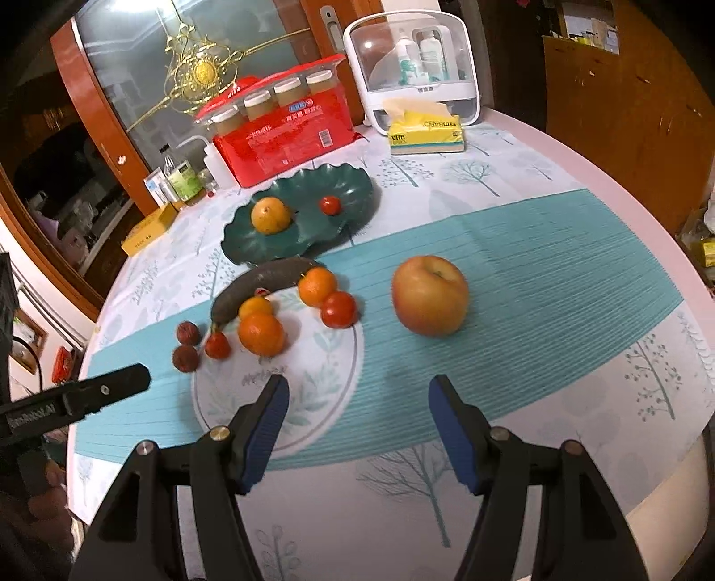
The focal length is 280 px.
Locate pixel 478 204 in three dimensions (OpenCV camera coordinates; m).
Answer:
(0.154, -0.132, 0.308)

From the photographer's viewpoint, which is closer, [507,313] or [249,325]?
[507,313]

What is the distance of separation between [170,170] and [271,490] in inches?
29.77

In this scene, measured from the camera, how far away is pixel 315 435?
200 mm

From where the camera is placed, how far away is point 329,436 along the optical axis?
198mm

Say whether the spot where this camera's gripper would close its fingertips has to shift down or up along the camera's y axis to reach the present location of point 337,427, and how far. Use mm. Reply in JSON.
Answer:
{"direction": "down", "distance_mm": 57}

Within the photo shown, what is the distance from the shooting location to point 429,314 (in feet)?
0.616

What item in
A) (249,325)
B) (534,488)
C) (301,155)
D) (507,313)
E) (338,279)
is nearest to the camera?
(534,488)

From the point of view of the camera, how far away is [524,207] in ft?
0.939

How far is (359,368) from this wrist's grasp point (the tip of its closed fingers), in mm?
98

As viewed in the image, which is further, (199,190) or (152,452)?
(199,190)

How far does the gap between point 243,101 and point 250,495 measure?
616 millimetres

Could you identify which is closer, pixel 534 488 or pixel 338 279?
pixel 534 488

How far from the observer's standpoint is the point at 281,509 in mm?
167

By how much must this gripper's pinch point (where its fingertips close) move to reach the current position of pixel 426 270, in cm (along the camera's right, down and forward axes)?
(4.9, -6.4, 6.6)

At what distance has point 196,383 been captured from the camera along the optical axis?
0.856ft

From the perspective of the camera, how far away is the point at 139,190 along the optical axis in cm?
60.2

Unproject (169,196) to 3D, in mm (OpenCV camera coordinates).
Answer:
(-536, -316, 591)

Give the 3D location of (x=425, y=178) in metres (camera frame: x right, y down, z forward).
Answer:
(0.102, -0.197, 0.371)

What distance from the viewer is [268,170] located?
1.681 ft

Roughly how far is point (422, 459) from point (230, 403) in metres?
0.184

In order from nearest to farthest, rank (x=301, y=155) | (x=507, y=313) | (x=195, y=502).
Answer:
(x=195, y=502) < (x=507, y=313) < (x=301, y=155)

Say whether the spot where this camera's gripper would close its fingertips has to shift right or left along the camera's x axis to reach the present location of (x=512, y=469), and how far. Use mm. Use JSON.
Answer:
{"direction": "right", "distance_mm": 41}

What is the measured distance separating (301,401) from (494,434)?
179 millimetres

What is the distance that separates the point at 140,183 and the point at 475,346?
960 millimetres

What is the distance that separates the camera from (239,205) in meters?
0.494

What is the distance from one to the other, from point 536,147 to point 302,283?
500 millimetres
